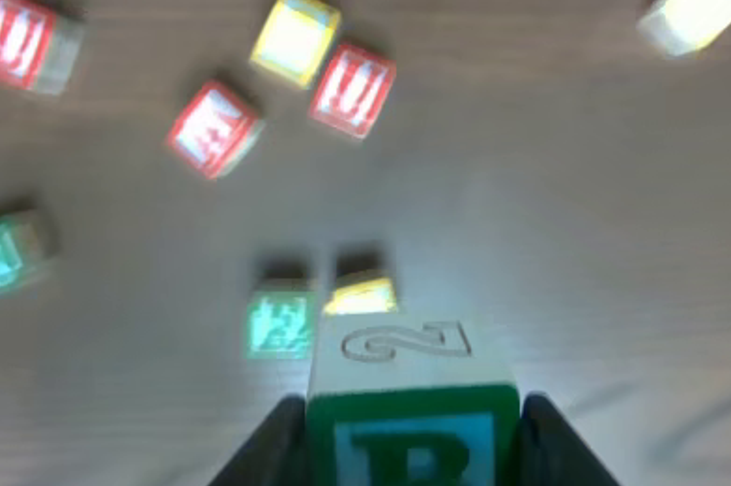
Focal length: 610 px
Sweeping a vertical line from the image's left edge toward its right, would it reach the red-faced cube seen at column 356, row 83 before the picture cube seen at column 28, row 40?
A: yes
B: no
B
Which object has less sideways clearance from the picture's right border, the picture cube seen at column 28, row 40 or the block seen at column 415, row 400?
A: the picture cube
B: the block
B
